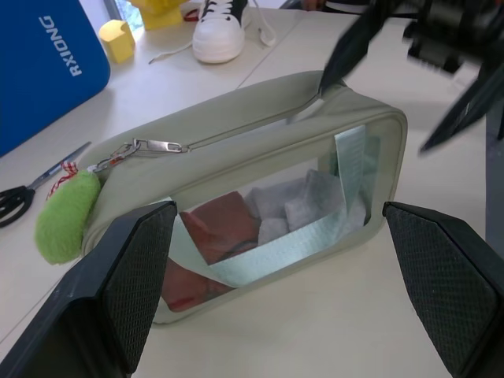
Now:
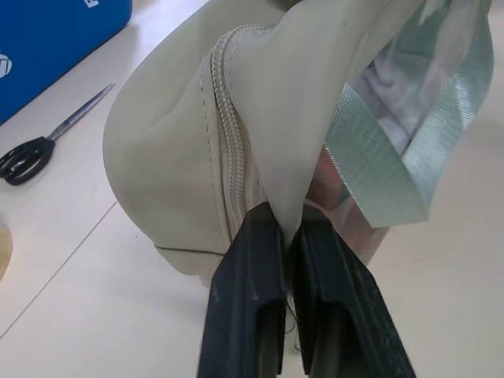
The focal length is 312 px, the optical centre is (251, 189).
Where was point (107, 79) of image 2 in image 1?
[85, 137]
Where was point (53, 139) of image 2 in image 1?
[34, 188]
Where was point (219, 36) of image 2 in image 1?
[187, 150]
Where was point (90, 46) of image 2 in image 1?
[70, 105]
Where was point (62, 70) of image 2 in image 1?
[43, 125]
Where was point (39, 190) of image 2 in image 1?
[20, 233]
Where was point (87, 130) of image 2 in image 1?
hidden
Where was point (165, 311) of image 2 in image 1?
hidden
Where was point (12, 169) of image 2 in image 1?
out of view
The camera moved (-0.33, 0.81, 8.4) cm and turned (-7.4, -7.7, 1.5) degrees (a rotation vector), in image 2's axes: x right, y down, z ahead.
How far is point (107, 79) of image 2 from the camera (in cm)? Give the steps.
Match in image 1: (85, 137)
Lens distortion: small
With the camera's turn undone = (85, 137) rotated by (7.4, 7.7, -1.5) degrees = (130, 103)
Parallax in y = 103 − 79 = 24 px
Pixels from centre = 103 − 189 = -86 px
Depth = (focal length × move down − pixels from centre × move ahead) ÷ parallax = (312 × 0.81 − (-86) × 8.4) ÷ 24 = (252.72 − (-722.4)) ÷ 24 = 975.12 ÷ 24 = 40.6 cm
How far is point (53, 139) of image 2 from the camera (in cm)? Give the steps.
Match in image 1: (34, 188)
Lens distortion: small
With the camera's turn undone = (34, 188) rotated by (7.4, 7.7, -1.5) degrees = (89, 154)
Parallax in x = 89 − 53 = 36 px
Pixels from centre = 89 − 251 = -162 px
Depth = (focal length × move right − pixels from centre × move ahead) ÷ parallax = (312 × (-0.33) − (-162) × 8.4) ÷ 36 = (-102.96 − (-1360.8)) ÷ 36 = 1257.84 ÷ 36 = 34.9 cm
